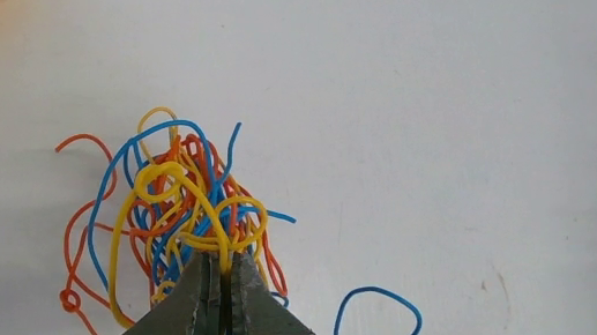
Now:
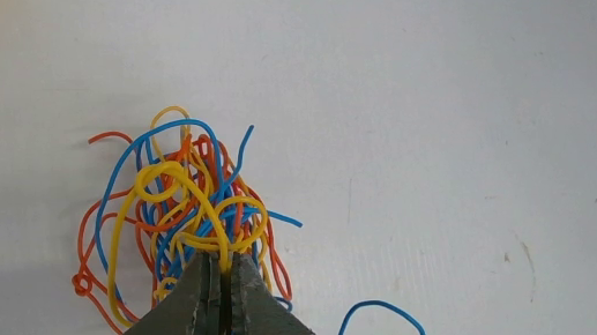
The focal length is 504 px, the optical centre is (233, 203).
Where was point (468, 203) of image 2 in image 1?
[449, 233]
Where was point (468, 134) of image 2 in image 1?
[451, 170]
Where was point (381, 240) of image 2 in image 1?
[368, 262]
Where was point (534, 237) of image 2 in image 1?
[509, 268]
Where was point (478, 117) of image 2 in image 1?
[461, 154]
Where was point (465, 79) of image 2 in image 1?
[450, 119]
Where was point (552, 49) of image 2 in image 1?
[530, 97]
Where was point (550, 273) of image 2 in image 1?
[523, 303]
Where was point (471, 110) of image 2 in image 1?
[455, 148]
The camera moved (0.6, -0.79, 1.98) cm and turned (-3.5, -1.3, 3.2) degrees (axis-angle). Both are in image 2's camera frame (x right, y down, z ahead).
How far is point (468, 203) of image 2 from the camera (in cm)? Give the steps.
In image 1: (449, 233)
Lens distortion: small
Without the rotation = (449, 233) rotated by (3.5, 1.3, -3.2) degrees = (463, 190)
Shift in y = 190 - 203 = -13 px
Pixels from centre = 190 - 203 = -13 px
Depth = (focal length · move down - pixels from centre · move ahead) / shift = (504 · (-0.79) - (-13) · 1.98) / (-13) = (-398.16 - (-25.74)) / (-13) = -372.42 / (-13) = 28.6 cm
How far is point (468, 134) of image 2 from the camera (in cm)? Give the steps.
In image 1: (451, 170)
Lens distortion: small
Without the rotation = (451, 170) rotated by (3.5, 1.3, -3.2) degrees = (463, 126)
Shift in y = 126 - 134 = -8 px, too small to triangulate
Estimated depth ≈ 29.4 cm
